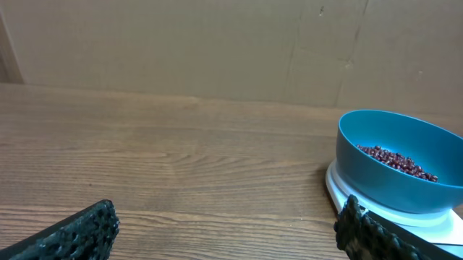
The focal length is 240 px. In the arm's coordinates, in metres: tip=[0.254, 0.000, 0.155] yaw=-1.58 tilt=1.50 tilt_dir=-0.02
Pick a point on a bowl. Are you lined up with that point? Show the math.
Bowl: at (404, 134)
Where the gripper would land if lowered straight down: below the image
Gap right in the image ≈ 0.277 m
Gap up in the image ≈ 0.245 m
Image right, in the arm's axes = (cos(yaw), sin(yaw)) = (cos(-1.58), sin(-1.58)) = (-0.009, -1.000)
Image up, in the arm's axes = (-sin(yaw), cos(yaw)) = (1.000, -0.009)
Move = gap right * image right + gap up * image up = 0.277 * (-0.009, -1.000) + 0.245 * (1.000, -0.009) = (0.243, -0.279) m
Target = tip + move = (0.254, 0.000) + (0.243, -0.279) = (0.497, -0.279) m
Distance to move = sqrt(0.243^2 + (-0.279)^2) = 0.370 m
Lined up (within 0.02 m)? 0.370 >= 0.02, so no
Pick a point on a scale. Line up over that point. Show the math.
Scale: at (438, 227)
Where the gripper would land if lowered straight down: below the image
Gap right in the image ≈ 0.260 m
Gap up in the image ≈ 0.116 m
Image right, in the arm's axes = (cos(yaw), sin(yaw)) = (cos(-1.58), sin(-1.58)) = (-0.009, -1.000)
Image up, in the arm's axes = (-sin(yaw), cos(yaw)) = (1.000, -0.009)
Move = gap right * image right + gap up * image up = 0.260 * (-0.009, -1.000) + 0.116 * (1.000, -0.009) = (0.114, -0.261) m
Target = tip + move = (0.254, 0.000) + (0.114, -0.261) = (0.368, -0.261) m
Distance to move = sqrt(0.114^2 + (-0.261)^2) = 0.285 m
Lined up before moving (within 0.02 m)? 0.285 >= 0.02, so no
